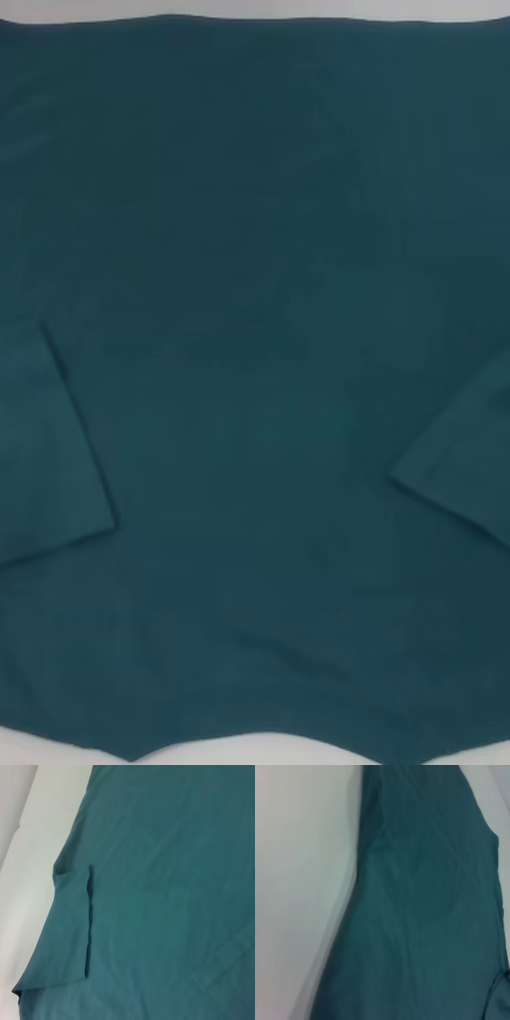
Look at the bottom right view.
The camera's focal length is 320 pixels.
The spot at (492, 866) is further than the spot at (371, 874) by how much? 18 inches
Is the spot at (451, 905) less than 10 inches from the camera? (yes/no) no
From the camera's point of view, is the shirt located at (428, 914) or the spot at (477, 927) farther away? the spot at (477, 927)
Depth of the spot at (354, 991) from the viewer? 10 inches
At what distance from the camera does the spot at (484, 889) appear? 27 inches
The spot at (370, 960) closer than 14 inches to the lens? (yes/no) yes
